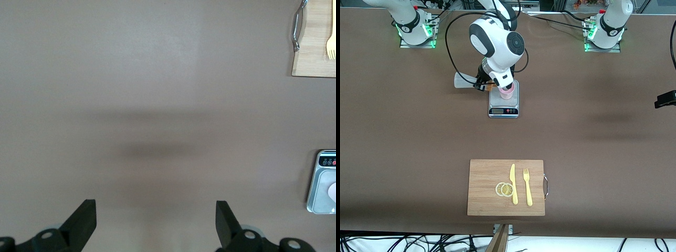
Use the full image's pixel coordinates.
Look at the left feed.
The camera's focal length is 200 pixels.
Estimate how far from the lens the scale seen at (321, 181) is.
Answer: 57.6 centimeters.
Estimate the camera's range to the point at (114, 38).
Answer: 47.0 centimeters.
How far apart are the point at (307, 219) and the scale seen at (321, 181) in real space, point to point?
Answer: 15.5 centimeters.
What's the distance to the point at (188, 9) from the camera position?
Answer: 46.4 centimeters.
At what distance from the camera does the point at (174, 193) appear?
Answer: 58.8 centimeters.
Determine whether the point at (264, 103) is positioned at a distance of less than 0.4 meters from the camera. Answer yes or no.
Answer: No.
